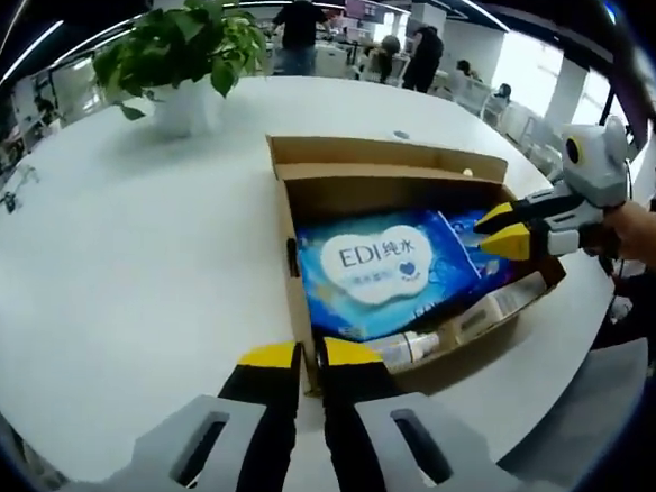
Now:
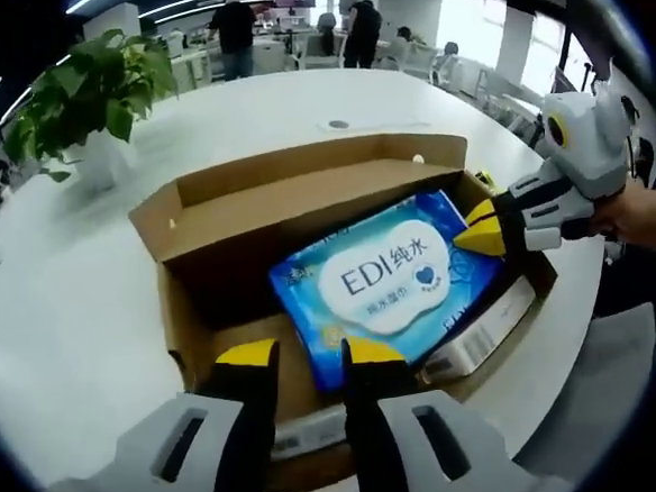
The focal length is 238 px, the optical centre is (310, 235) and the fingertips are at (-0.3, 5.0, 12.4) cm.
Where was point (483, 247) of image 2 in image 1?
[503, 250]
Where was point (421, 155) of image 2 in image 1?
[470, 170]
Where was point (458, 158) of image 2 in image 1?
[499, 175]
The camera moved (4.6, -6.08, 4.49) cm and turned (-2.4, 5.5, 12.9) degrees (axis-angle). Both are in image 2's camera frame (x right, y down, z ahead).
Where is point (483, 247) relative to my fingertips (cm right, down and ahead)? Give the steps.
Same point in image 1: (503, 250)
Lens distortion: too large to triangulate
Depth by eye ≈ 15.8 cm
Right of the camera ≈ 14.2 cm
Down from the camera ≈ 1.0 cm
Offset = (right, down, depth) - fingertips = (14.2, 1.0, 15.8) - (-0.3, 5.0, 12.4) = (14.5, -4.0, 3.4) cm
Is that point where the fingertips would close? no
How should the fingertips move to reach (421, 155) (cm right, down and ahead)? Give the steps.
Same point in image 1: (470, 170)
Lens distortion: too large to triangulate
Depth by eye ≈ 26.9 cm
Right of the camera ≈ 14.2 cm
Down from the camera ≈ -10.2 cm
Offset = (right, down, depth) - fingertips = (14.2, -10.2, 26.9) - (-0.3, 5.0, 12.4) = (14.5, -15.2, 14.5) cm
Is that point where the fingertips would close? no
